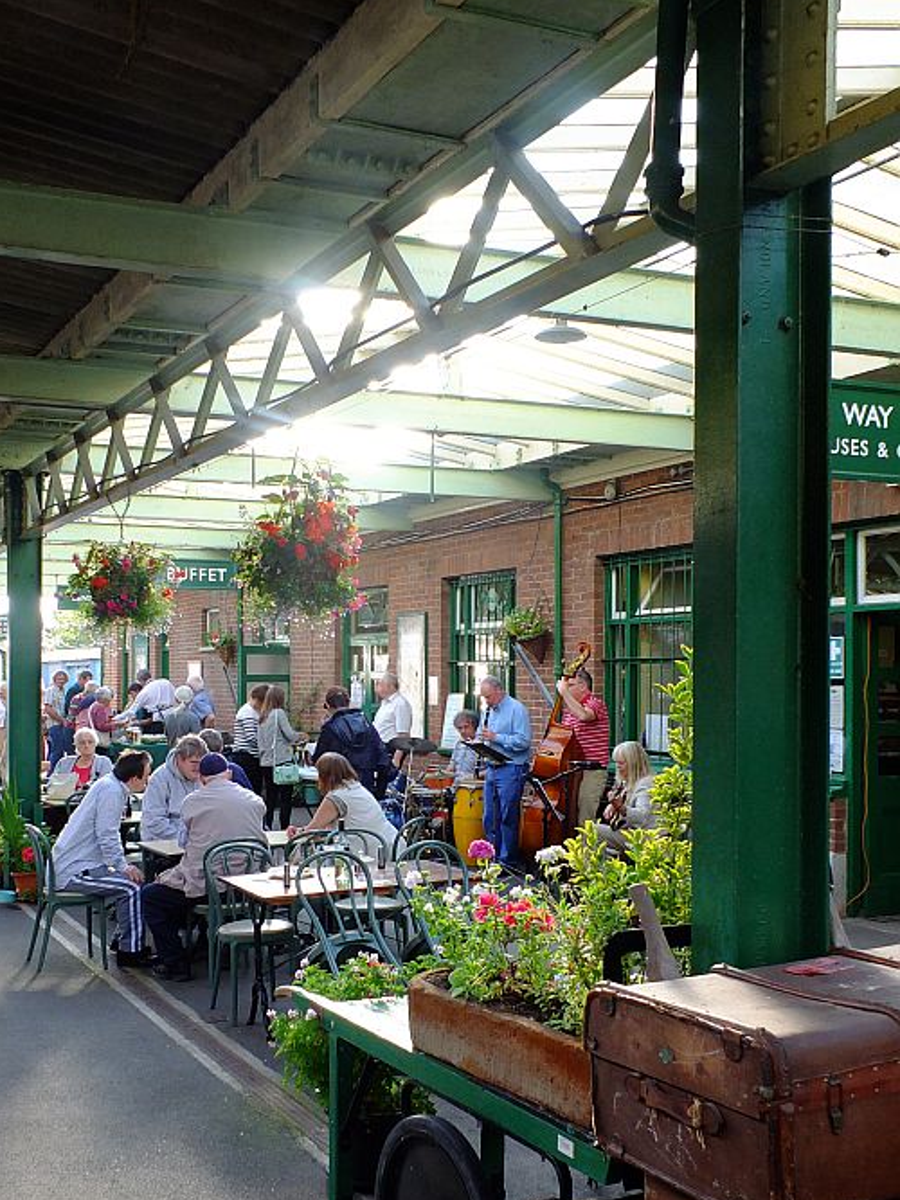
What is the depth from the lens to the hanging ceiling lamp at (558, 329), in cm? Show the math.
Edges: (535, 334), (586, 334)
Actual span across the line of sight ≈ 30.4 cm
Apparent span = 586 − 535 = 51 px
Focal length ≈ 1290 px
Depth = focal length × actual span / apparent span = 1290 × 30.4 / 51 = 768.9 cm
